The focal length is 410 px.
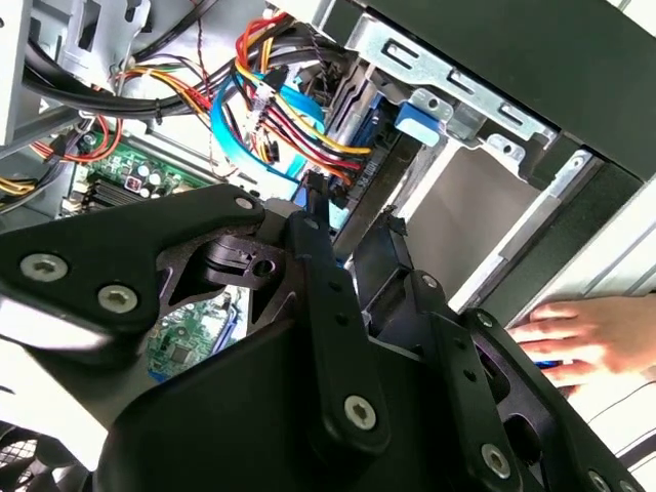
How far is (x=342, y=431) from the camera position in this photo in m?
0.060

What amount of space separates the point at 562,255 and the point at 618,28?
0.083 metres

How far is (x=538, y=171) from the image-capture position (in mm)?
153

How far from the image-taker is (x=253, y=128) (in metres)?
0.151

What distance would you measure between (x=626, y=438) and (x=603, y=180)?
54.3 centimetres

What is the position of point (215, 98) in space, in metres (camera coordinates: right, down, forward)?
(-0.042, -0.055, 0.155)

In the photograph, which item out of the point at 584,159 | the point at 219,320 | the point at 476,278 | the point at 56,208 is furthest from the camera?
the point at 219,320

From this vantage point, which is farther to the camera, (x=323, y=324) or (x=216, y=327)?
(x=216, y=327)

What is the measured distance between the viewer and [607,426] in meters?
0.511

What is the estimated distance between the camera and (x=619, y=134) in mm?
142

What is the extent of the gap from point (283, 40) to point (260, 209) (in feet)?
0.486

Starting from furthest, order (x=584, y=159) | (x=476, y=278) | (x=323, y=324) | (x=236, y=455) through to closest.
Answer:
(x=476, y=278), (x=584, y=159), (x=323, y=324), (x=236, y=455)

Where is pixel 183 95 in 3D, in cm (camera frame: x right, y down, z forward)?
(-8.0, -8.3, 22.7)

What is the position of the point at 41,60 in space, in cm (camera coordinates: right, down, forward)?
(-12.7, -8.1, 17.9)

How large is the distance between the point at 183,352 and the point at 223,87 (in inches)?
12.48

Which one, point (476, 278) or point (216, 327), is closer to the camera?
point (476, 278)

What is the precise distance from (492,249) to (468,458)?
12.4 centimetres

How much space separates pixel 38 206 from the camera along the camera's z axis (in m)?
0.334

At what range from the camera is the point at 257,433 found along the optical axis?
62 millimetres

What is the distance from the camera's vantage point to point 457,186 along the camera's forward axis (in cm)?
27.3

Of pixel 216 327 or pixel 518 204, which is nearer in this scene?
pixel 518 204

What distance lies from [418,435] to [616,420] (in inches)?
23.10

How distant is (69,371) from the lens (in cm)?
6.2
